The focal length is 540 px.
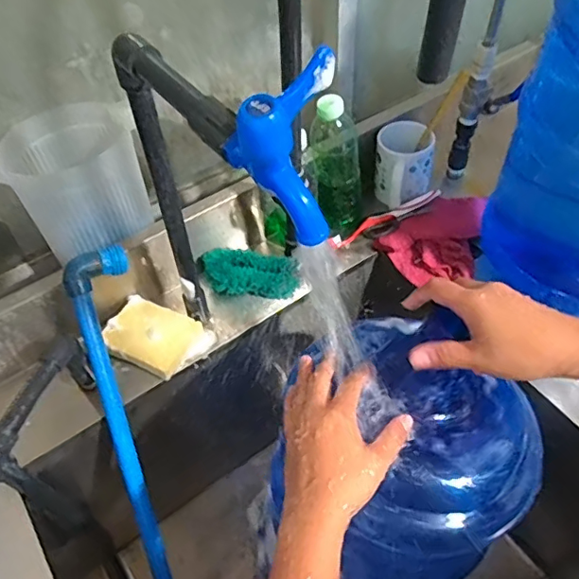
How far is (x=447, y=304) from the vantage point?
1.429 ft

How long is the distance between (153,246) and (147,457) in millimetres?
388

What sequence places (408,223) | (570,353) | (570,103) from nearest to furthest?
1. (570,353)
2. (570,103)
3. (408,223)

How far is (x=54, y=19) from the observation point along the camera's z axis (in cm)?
58.2

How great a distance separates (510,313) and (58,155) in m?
0.546

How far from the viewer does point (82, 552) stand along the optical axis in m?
0.761

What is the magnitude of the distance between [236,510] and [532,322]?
0.652 meters

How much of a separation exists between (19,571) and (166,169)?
411 millimetres

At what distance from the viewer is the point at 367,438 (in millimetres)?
442

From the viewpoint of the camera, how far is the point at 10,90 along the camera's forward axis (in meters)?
0.591

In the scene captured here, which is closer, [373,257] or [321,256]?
[321,256]

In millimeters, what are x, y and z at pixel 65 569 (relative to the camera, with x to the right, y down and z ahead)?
(-298, 372, 721)

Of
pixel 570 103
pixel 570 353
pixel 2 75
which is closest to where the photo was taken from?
pixel 570 353

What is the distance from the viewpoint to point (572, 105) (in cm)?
49.2

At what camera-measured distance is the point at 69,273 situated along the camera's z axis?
0.588 meters

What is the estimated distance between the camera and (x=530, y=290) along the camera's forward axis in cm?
64.3

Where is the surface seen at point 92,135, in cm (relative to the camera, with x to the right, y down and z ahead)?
(-24.0, -18.7, 66.1)

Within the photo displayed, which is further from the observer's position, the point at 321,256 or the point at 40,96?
the point at 40,96

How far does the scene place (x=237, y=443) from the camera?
3.051 ft

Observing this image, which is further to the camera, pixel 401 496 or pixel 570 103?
pixel 570 103

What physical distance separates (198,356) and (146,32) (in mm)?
387

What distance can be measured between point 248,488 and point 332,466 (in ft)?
1.734

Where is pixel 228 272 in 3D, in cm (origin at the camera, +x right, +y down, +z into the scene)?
(-7.8, -2.1, 69.1)
